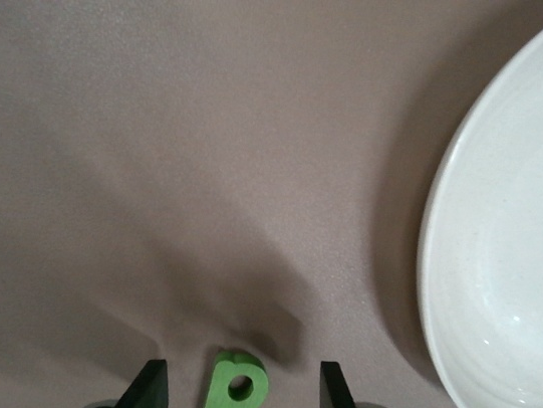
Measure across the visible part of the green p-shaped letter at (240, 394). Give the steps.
Physical size ≈ 2.3 cm
Opposite edges: (208, 387), (263, 400)
Size in the image = √((263 - 208)² + (400 - 387)²) = 57 px
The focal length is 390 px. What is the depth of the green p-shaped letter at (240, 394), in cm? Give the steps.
Distance = focal length · physical size / size in the image = 390 · 2.3 / 57 = 15.7 cm
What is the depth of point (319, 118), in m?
0.147
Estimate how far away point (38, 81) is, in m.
0.129
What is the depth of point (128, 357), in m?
0.155
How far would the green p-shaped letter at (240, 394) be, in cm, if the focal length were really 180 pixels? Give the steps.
Distance = focal length · physical size / size in the image = 180 · 2.3 / 57 = 7.3 cm
